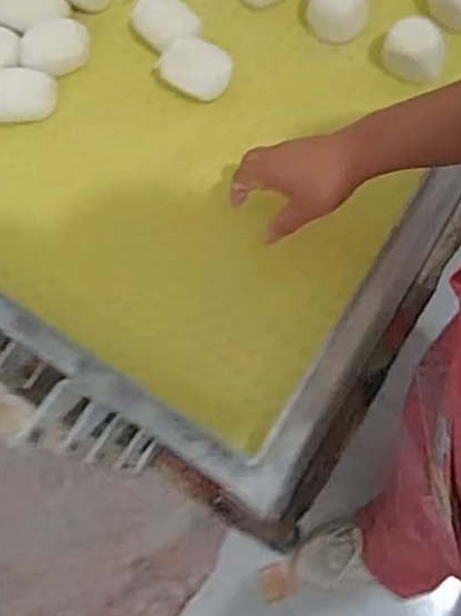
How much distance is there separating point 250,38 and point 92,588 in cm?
107.3

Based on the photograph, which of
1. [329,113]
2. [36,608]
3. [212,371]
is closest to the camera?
[212,371]

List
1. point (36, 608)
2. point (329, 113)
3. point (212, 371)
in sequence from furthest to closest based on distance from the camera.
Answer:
1. point (36, 608)
2. point (329, 113)
3. point (212, 371)

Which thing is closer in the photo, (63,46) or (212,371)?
(212,371)

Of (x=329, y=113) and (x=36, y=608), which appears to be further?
(x=36, y=608)

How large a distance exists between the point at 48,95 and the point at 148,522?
0.926 metres

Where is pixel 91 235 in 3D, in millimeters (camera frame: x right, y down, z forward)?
(-138, -75, 692)

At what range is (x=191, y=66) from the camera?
2.244 feet

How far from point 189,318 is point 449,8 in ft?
1.412

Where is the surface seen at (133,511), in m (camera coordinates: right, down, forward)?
(-0.180, 0.376, 1.408)

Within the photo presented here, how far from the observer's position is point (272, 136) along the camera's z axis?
27.59 inches

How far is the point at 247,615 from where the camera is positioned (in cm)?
157.7

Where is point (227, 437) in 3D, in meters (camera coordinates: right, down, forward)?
(-0.001, 0.106, 0.610)

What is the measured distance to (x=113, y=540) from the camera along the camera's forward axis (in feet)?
4.607

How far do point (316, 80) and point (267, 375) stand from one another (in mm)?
324

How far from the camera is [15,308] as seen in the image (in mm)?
623

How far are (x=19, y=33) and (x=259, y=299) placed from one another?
0.396 meters

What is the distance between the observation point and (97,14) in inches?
29.67

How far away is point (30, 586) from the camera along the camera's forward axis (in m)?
1.399

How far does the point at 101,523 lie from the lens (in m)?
1.414

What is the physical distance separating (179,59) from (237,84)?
0.228ft

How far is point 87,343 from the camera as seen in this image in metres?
0.650
